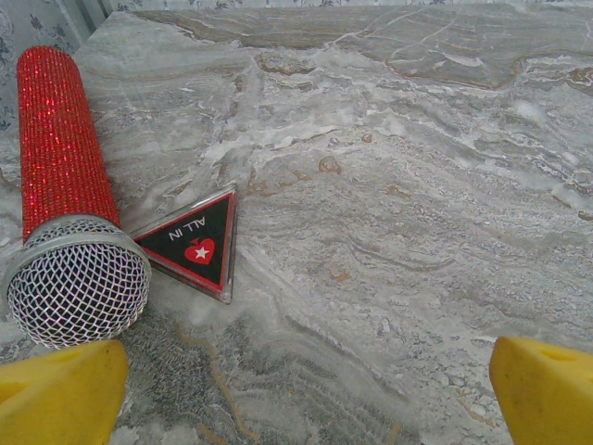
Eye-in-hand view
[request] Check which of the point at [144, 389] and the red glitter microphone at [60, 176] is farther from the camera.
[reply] The red glitter microphone at [60, 176]
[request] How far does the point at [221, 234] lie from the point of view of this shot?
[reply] 7.3 in
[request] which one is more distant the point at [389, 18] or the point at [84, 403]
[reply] The point at [389, 18]
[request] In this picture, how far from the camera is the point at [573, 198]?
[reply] 7.6 in
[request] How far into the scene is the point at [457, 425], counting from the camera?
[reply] 5.2 in
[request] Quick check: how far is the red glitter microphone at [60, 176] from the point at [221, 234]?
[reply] 3.2 in
